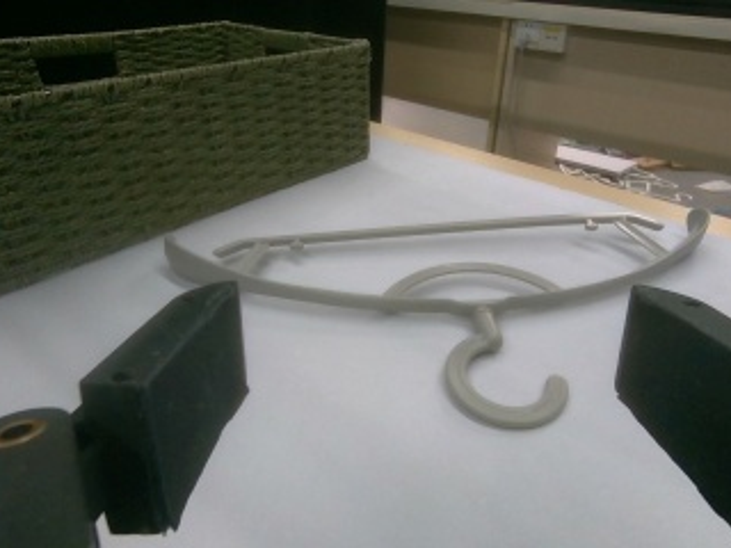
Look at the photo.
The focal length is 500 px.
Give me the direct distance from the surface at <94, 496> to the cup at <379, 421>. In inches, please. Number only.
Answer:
not in frame
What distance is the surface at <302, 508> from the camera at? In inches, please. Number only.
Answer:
8
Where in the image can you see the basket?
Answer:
<133, 126>
